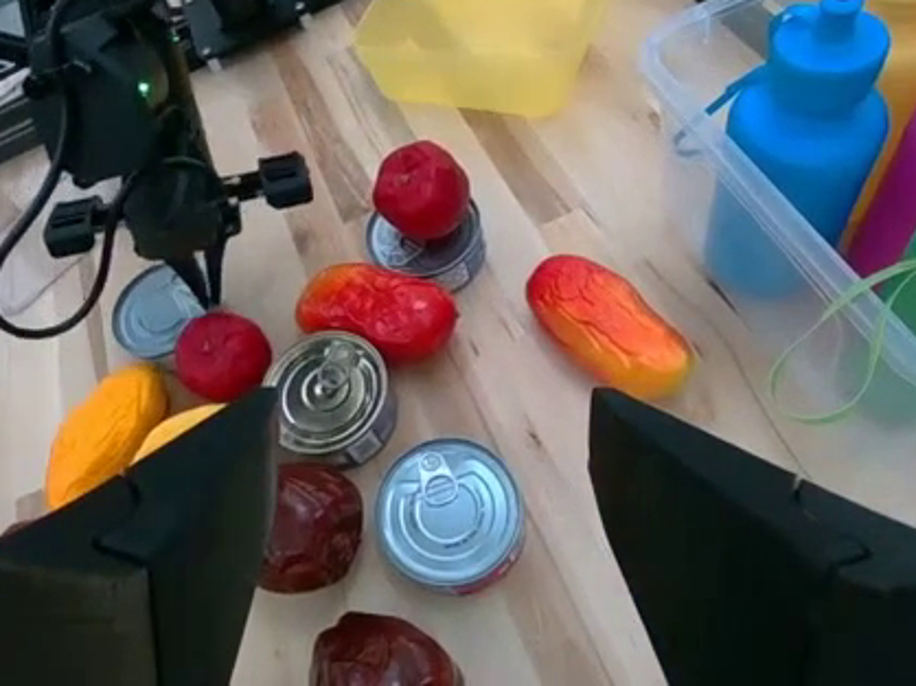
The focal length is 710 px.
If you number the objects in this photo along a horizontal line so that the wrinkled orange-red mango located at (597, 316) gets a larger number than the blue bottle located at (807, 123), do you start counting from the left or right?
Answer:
Right.
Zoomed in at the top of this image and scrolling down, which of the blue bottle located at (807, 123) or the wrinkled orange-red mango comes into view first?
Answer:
The blue bottle.
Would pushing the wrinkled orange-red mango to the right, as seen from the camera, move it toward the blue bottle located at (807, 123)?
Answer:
Yes.
